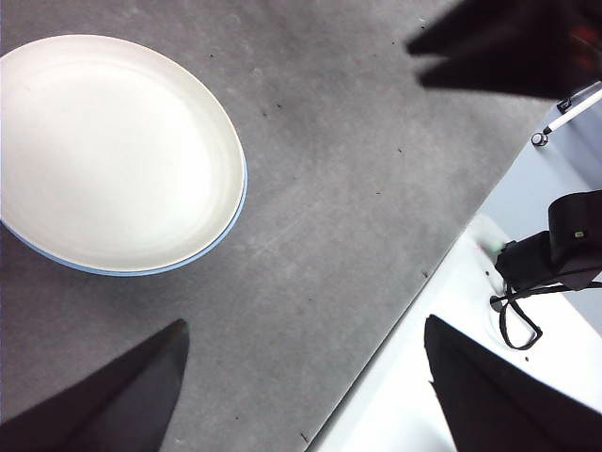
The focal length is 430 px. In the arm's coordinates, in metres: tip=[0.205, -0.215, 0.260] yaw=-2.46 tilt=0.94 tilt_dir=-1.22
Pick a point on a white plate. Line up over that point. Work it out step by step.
White plate: pixel (124, 169)
Where the gripper would land: (178, 414)
Offset right in the image ≈ -0.072 m
Offset up in the image ≈ 0.156 m
Image right, in the arm's axes = (cos(yaw), sin(yaw)) = (cos(-2.46), sin(-2.46)) = (-0.777, -0.630)
Image up, in the arm's axes = (-sin(yaw), cos(yaw)) = (0.630, -0.777)
Move = offset right * image right + offset up * image up = -0.072 * (-0.777, -0.630) + 0.156 * (0.630, -0.777) = (0.154, -0.076) m
Target = tip + move = (0.205, -0.215) + (0.154, -0.076) = (0.359, -0.291) m
Length of the move = sqrt(0.154^2 + (-0.076)^2) = 0.172 m
Lined up already (within 0.02 m)? 0.172 >= 0.02, so no
